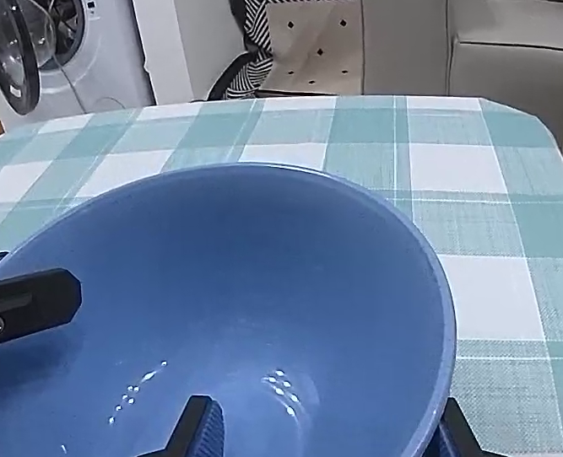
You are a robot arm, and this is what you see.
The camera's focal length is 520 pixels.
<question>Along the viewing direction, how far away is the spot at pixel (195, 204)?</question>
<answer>Approximately 210 millimeters.</answer>
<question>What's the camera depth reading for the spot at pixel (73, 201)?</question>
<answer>Approximately 451 millimeters.</answer>
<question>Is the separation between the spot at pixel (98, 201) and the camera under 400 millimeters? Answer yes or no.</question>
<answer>Yes.</answer>
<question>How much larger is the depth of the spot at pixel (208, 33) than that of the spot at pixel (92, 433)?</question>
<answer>Approximately 1356 millimeters.</answer>
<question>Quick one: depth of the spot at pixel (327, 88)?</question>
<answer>Approximately 1671 millimeters.</answer>
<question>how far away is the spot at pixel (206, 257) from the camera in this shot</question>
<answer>Approximately 212 millimeters.</answer>
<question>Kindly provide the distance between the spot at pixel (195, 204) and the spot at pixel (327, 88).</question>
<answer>Approximately 1542 millimeters.</answer>
